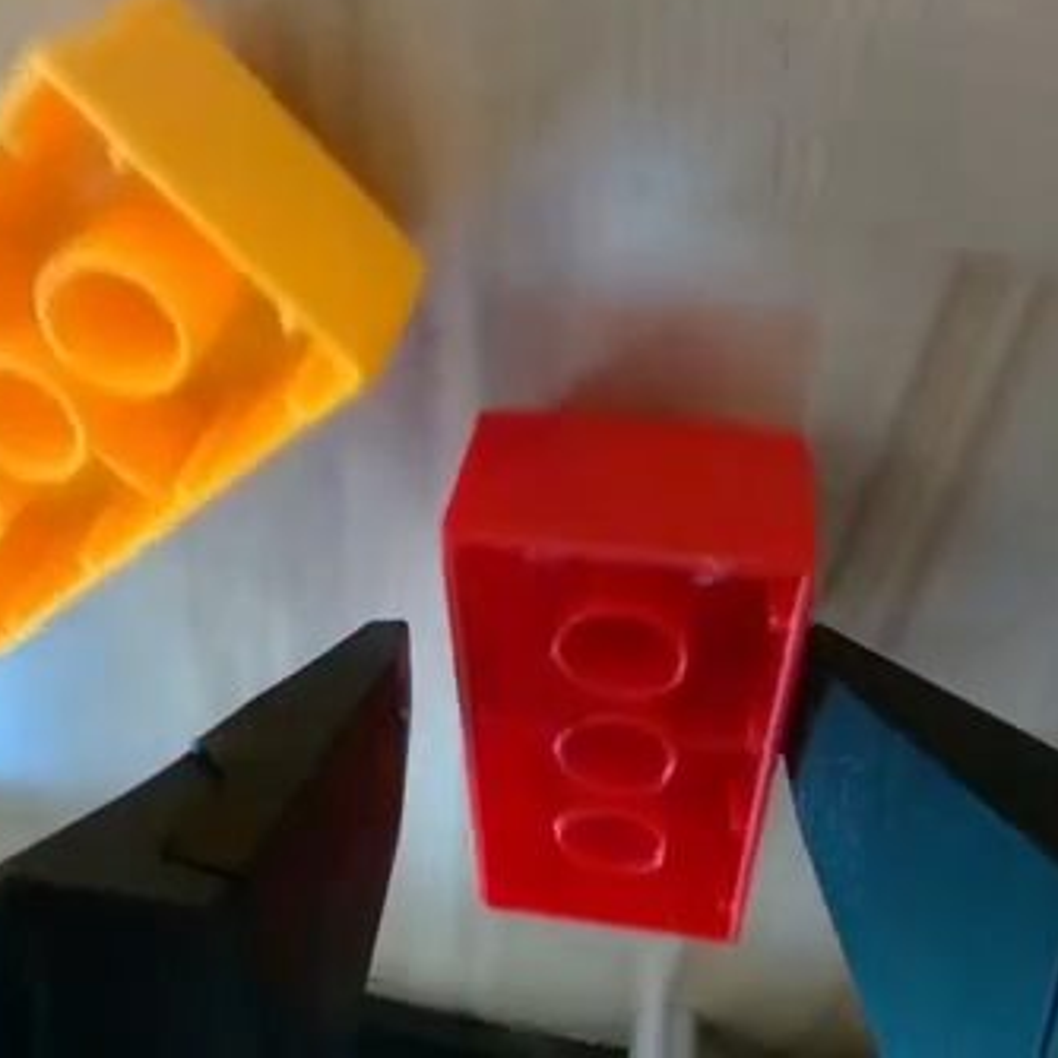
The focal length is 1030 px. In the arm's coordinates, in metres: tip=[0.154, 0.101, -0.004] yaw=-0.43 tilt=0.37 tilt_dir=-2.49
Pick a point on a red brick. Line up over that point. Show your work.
Red brick: pixel (622, 695)
Going straight down, the gripper lands at: (612, 675)
Error right in the picture: about 0.002 m
Error up in the picture: about 0.008 m
Picture right, in the arm's axes = (cos(yaw), sin(yaw)) = (cos(-0.43), sin(-0.43)) = (0.909, -0.417)
Picture up, in the arm's axes = (-sin(yaw), cos(yaw)) = (0.417, 0.909)
Move = error right * picture right + error up * picture up = 0.002 * (0.909, -0.417) + 0.008 * (0.417, 0.909) = (0.005, 0.006) m
Target = tip + move = (0.154, 0.101) + (0.005, 0.006) = (0.159, 0.107) m
Length of the move = sqrt(0.005^2 + 0.006^2) = 0.008 m
Lined up already (within 0.02 m)? 0.008 < 0.02, so yes
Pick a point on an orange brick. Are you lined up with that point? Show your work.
Orange brick: pixel (83, 315)
Going straight down, the gripper lands at: (612, 675)
Error right in the picture: about -0.043 m
Error up in the picture: about 0.044 m
Picture right, in the arm's axes = (cos(yaw), sin(yaw)) = (cos(-0.43), sin(-0.43)) = (0.909, -0.417)
Picture up, in the arm's axes = (-sin(yaw), cos(yaw)) = (0.417, 0.909)
Move = error right * picture right + error up * picture up = -0.043 * (0.909, -0.417) + 0.044 * (0.417, 0.909) = (-0.021, 0.058) m
Target = tip + move = (0.154, 0.101) + (-0.021, 0.058) = (0.133, 0.159) m
Length of the move = sqrt((-0.021)^2 + 0.058^2) = 0.062 m
Lined up (within 0.02 m)? 0.062 >= 0.02, so no
